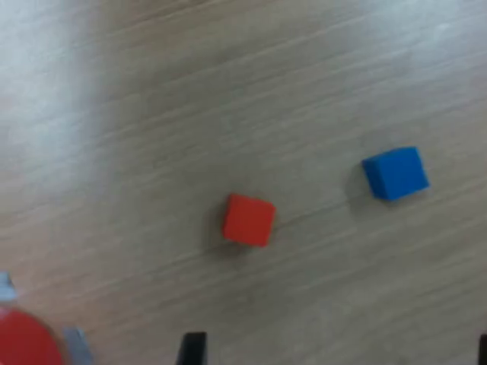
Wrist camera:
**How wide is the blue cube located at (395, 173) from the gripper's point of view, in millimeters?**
34

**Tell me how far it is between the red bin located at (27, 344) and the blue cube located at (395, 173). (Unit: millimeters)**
219

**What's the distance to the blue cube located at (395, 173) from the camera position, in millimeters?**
272

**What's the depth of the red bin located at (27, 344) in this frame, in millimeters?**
239

